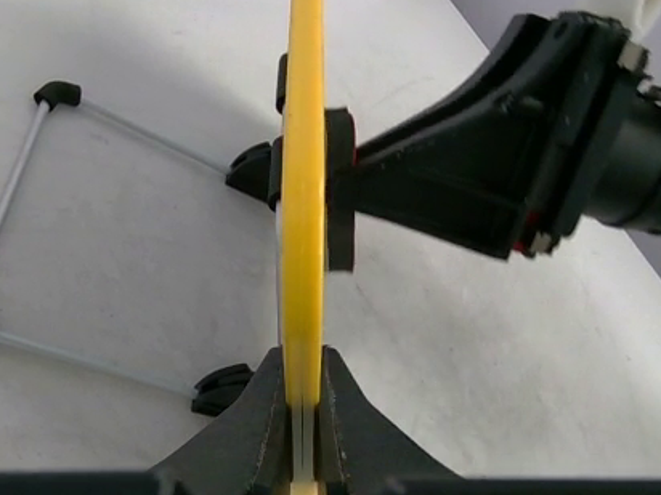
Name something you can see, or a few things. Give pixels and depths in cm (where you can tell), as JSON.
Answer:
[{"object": "black-capped wire stand", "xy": [7, 201]}, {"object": "whiteboard", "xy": [305, 136], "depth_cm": 9.2}]

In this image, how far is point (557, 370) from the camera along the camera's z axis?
1.598 feet

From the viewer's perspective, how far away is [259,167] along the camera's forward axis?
14.53 inches

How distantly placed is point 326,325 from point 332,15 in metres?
0.358

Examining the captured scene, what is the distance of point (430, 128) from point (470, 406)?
20.0 cm

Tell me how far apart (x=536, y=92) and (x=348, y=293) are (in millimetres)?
173

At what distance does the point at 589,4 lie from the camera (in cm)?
28.9

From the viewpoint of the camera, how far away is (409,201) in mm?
273

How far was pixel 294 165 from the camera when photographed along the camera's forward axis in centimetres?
9.1

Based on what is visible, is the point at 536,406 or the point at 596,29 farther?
the point at 536,406

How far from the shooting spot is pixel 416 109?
0.592 m

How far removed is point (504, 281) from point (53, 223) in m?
0.354

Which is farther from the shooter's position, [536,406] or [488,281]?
[488,281]

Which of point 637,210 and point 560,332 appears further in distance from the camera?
point 560,332

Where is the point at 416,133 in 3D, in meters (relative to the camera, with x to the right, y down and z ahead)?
(0.036, -0.048, 0.274)

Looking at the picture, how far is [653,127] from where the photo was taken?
26.8cm

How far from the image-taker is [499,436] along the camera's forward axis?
0.397 meters

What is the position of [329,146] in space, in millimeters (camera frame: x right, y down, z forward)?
(-1, -42, 269)
